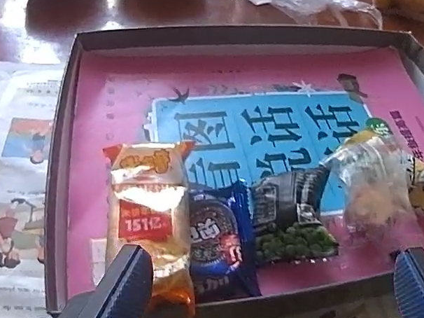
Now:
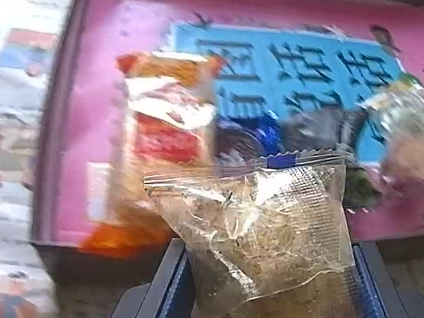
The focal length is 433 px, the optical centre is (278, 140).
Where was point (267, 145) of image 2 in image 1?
[238, 211]
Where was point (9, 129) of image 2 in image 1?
[21, 213]
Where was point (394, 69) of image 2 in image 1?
[361, 116]
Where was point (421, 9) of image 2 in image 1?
[388, 50]
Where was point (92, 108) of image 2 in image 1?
[89, 189]
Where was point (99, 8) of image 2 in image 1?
[86, 94]
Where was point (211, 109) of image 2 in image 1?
[181, 190]
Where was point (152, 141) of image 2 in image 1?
[134, 224]
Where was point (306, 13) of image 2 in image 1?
[275, 73]
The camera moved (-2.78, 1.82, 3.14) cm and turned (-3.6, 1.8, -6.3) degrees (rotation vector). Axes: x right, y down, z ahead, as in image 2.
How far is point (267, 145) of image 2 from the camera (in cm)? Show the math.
Same point in image 1: (238, 211)
Lens distortion: small
Corrected for the turn = (238, 211) rotated by (3.6, -1.8, 6.3) degrees = (219, 178)
Disparity in x = 219 - 267 = -48 px
Pixels from centre = 219 - 278 = -59 px
Depth = (focal length * move right - pixels from centre * move ahead) / disparity = (433 * (-2.78) - (-59) * 3.14) / (-48) = (-1203.74 - (-185.26)) / (-48) = -1018.48 / (-48) = 21.2 cm
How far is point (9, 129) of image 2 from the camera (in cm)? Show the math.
Same point in image 1: (21, 213)
Lens distortion: too large to triangulate
Depth ~ 19.9 cm
